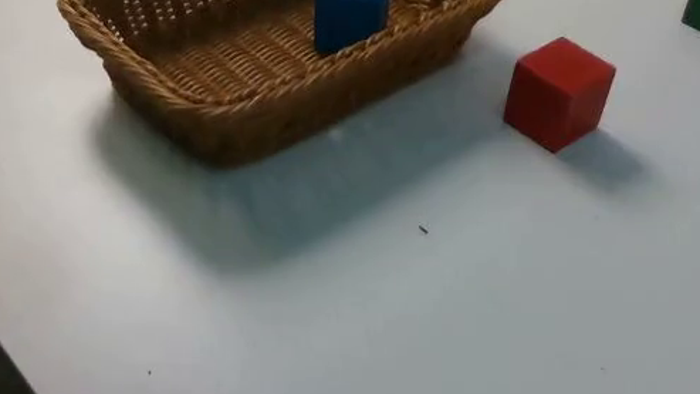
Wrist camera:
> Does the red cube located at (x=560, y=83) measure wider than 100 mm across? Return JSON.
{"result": false}
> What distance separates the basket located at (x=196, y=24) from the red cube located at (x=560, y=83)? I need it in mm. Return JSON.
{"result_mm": 283}
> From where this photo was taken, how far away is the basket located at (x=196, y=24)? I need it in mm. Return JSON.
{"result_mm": 677}
